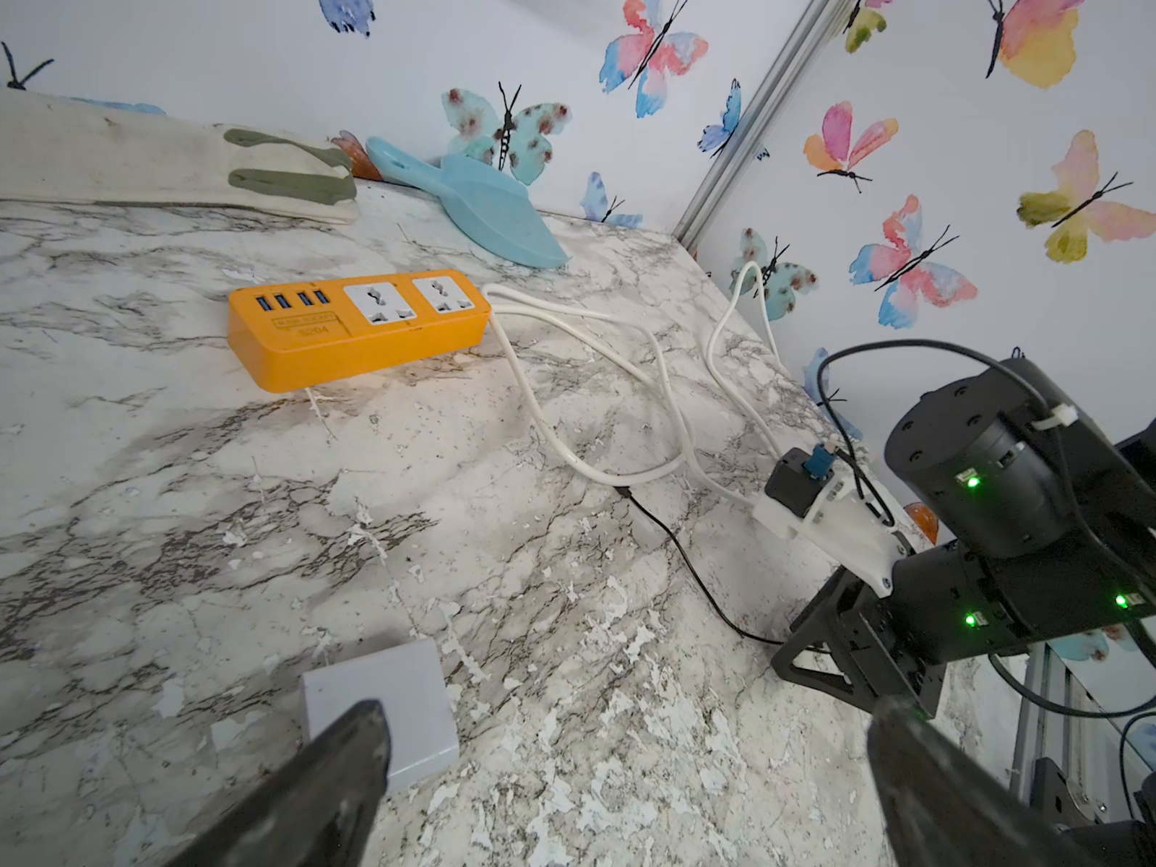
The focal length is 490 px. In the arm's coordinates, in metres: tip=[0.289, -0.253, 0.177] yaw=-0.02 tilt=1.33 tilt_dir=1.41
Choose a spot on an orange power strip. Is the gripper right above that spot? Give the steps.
Orange power strip: at (318, 332)
Going straight down, the gripper lands at: (411, 861)
Offset right in the image ≈ -0.129 m
Offset up in the image ≈ 0.212 m
Image right, in the arm's axes = (cos(yaw), sin(yaw)) = (cos(-0.02), sin(-0.02)) = (1.000, -0.020)
Image up, in the arm's axes = (-sin(yaw), cos(yaw)) = (0.020, 1.000)
Move = offset right × image right + offset up × image up = -0.129 × (1.000, -0.020) + 0.212 × (0.020, 1.000) = (-0.125, 0.215) m
Target = tip + move = (0.289, -0.253) + (-0.125, 0.215) = (0.164, -0.038) m
Distance to move = √((-0.125)² + 0.215²) = 0.249 m
Lined up (within 0.02 m)? 0.249 ≥ 0.02, so no
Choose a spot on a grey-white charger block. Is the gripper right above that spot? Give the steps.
Grey-white charger block: at (394, 675)
Going straight down, the gripper lands at: (411, 861)
Offset right in the image ≈ -0.030 m
Offset up in the image ≈ 0.050 m
Image right, in the arm's axes = (cos(yaw), sin(yaw)) = (cos(-0.02), sin(-0.02)) = (1.000, -0.020)
Image up, in the arm's axes = (-sin(yaw), cos(yaw)) = (0.020, 1.000)
Move = offset right × image right + offset up × image up = -0.030 × (1.000, -0.020) + 0.050 × (0.020, 1.000) = (-0.029, 0.051) m
Target = tip + move = (0.289, -0.253) + (-0.029, 0.051) = (0.260, -0.202) m
Distance to move = √((-0.029)² + 0.051²) = 0.059 m
Lined up (within 0.02 m)? 0.059 ≥ 0.02, so no
